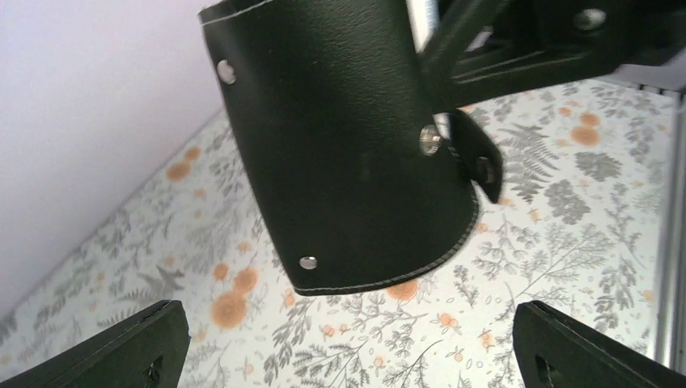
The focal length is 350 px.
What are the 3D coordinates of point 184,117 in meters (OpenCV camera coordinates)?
(-0.274, -0.130, 0.598)

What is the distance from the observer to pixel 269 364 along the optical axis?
1.319 ft

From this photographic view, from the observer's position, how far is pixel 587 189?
1.620 feet

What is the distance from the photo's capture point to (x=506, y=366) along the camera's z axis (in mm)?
379

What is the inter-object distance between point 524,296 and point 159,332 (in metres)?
0.436

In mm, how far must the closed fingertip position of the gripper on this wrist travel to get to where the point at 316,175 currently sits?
42

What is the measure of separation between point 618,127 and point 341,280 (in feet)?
2.059

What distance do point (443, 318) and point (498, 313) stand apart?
0.213 ft

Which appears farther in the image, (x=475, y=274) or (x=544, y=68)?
(x=475, y=274)

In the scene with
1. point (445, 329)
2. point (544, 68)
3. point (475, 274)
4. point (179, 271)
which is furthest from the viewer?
point (179, 271)

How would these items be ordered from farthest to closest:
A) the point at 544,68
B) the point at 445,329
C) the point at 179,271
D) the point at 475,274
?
the point at 179,271
the point at 475,274
the point at 445,329
the point at 544,68

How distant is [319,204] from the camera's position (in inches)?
4.31

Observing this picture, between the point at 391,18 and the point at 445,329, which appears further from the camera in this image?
the point at 445,329

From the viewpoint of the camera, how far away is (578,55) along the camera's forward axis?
121 mm

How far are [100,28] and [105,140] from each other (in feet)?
0.486

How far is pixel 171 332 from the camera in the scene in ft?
0.288

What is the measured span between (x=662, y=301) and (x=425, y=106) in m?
0.481

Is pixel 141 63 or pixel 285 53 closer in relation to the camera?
pixel 285 53

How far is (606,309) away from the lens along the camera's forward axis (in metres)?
0.402

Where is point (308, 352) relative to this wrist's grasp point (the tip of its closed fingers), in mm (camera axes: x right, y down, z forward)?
(-43, 151, 311)

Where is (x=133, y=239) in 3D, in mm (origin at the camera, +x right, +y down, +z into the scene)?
(-313, 69, 514)

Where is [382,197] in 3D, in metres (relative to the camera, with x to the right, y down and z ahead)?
(0.011, 0.001, 0.106)

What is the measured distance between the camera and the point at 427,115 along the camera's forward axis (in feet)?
0.343

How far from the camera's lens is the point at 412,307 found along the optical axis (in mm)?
424

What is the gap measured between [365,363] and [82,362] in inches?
14.86

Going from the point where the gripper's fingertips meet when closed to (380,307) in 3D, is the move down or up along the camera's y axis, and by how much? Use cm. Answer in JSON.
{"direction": "down", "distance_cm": 10.5}

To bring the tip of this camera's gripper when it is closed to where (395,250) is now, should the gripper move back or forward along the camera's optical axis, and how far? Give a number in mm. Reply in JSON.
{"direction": "forward", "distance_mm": 18}
